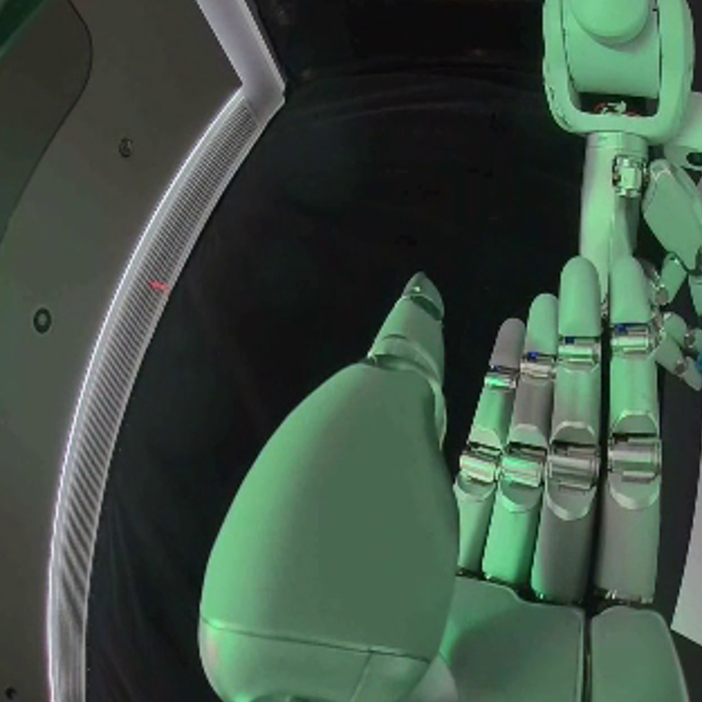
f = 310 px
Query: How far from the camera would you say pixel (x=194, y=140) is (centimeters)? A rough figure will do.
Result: Roughly 121 centimeters.
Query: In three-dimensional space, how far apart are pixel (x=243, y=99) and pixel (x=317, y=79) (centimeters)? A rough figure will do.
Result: Roughly 39 centimeters.
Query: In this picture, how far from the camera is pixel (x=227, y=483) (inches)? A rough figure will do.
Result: Roughly 28 inches.
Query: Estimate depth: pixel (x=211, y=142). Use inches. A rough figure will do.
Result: Roughly 50 inches.
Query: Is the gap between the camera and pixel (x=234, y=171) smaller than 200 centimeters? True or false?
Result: True.
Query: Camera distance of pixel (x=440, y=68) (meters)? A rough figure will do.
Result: Roughly 1.03 meters.
